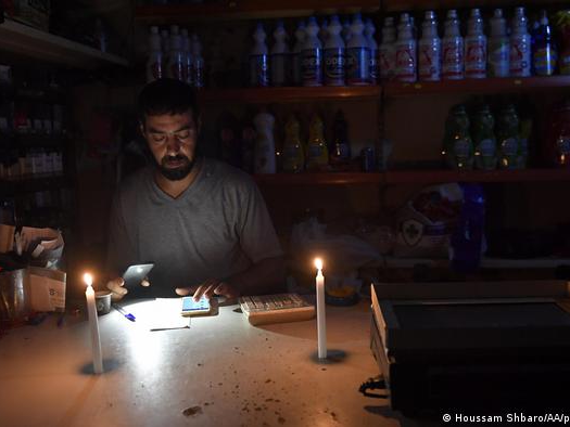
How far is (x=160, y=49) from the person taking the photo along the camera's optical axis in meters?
2.59

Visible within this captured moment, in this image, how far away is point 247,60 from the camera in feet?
9.36

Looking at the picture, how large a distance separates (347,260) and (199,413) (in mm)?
1640

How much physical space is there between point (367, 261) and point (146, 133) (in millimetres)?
1165

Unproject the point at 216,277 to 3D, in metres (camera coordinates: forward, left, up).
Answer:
(2.17, 0.28, -0.26)

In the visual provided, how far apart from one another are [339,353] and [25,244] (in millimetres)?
965

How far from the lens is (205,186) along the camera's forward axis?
2155mm

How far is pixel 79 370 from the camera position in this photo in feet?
3.88

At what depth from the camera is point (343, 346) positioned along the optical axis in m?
1.27

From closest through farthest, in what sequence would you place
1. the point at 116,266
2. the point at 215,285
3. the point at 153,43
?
the point at 215,285 < the point at 116,266 < the point at 153,43

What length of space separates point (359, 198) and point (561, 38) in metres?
1.20

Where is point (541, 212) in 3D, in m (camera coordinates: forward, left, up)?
(2.91, -1.36, 0.00)

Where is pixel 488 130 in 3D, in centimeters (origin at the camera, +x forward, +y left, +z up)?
(261, -97, 40)

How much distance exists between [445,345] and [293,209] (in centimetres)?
211

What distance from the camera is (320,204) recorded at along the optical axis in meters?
2.96

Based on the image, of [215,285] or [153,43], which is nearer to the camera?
[215,285]

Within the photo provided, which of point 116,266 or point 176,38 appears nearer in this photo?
point 116,266

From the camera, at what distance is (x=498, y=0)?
262 cm

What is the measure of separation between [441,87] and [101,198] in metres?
1.89

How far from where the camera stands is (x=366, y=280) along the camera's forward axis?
2492mm

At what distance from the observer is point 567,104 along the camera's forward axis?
2614 millimetres

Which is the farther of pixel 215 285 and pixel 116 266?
pixel 116 266

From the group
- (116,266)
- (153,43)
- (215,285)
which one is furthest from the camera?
(153,43)
